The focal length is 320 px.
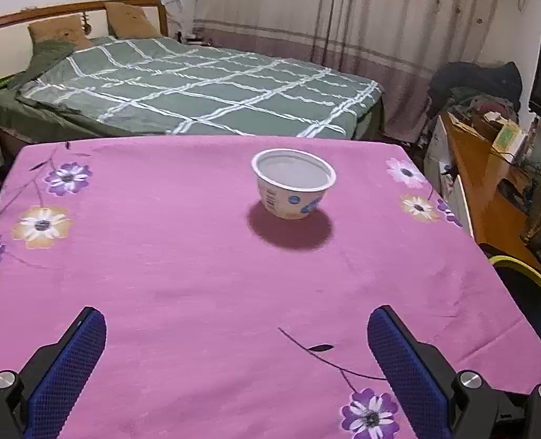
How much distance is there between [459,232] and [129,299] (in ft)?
1.393

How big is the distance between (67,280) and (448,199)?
4.556ft

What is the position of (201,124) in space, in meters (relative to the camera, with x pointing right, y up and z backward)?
(-0.217, 0.307, -0.993)

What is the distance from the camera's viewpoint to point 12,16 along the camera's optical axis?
127.5cm

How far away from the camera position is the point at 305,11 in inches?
104.21

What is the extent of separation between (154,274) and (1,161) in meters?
1.878

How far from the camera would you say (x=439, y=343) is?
254mm

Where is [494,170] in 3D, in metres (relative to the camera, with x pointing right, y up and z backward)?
(1.043, 0.222, -1.216)

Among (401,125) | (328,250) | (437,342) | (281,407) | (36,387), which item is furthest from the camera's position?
(401,125)

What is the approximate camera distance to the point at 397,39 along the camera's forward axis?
2.460 m

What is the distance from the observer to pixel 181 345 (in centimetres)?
22.0

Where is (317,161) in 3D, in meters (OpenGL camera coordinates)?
(0.058, 0.070, -0.387)

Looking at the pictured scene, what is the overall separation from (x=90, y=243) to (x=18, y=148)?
1.583 metres

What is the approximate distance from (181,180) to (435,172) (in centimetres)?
169.3

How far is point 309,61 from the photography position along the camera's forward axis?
9.448 feet

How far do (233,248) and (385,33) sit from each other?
117.52 inches

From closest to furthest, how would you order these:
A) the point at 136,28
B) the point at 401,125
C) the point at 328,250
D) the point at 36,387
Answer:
the point at 36,387
the point at 328,250
the point at 136,28
the point at 401,125

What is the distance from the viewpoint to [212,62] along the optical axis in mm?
1963

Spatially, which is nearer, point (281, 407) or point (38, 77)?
point (281, 407)

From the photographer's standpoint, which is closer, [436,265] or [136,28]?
[436,265]

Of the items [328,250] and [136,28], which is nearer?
[328,250]

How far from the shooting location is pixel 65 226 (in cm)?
29.3

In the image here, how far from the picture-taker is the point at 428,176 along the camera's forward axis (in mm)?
1870
